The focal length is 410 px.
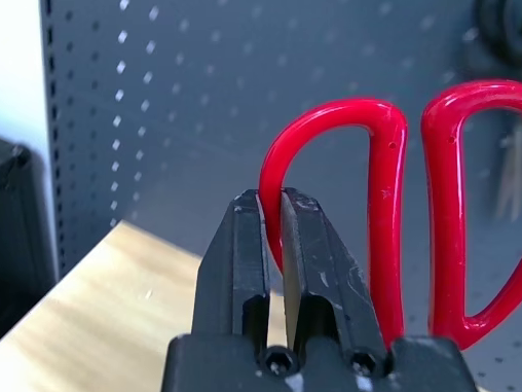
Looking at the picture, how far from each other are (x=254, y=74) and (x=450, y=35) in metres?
0.121

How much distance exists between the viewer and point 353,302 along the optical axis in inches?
3.05

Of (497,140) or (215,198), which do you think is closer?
(497,140)

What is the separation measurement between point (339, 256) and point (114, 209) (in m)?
0.341

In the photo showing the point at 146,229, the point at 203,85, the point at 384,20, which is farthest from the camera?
the point at 146,229

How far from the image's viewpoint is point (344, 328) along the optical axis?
7.1 cm

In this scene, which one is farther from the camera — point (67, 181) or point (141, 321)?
point (67, 181)

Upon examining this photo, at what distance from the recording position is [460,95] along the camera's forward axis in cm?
10.2

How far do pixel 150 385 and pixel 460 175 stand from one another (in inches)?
10.29

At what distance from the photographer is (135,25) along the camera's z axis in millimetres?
283

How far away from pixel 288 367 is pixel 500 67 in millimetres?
218

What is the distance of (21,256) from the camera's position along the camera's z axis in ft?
2.318

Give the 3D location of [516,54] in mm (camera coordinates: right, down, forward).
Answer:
(119, -66, 191)

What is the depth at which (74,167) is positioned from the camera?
379 millimetres

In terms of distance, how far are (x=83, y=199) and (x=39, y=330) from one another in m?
0.142

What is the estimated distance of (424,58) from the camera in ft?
0.779

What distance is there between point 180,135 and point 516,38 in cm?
22.6

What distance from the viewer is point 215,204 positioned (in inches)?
13.61

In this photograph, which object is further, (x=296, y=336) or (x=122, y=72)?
(x=122, y=72)

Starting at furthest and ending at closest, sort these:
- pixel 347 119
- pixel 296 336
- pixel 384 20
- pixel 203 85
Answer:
1. pixel 203 85
2. pixel 384 20
3. pixel 347 119
4. pixel 296 336

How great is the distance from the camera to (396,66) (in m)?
0.244

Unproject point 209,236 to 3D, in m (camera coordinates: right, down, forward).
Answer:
(-0.048, 0.037, 0.369)

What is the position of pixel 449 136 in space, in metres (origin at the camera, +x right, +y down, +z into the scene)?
(0.048, -0.015, 0.105)
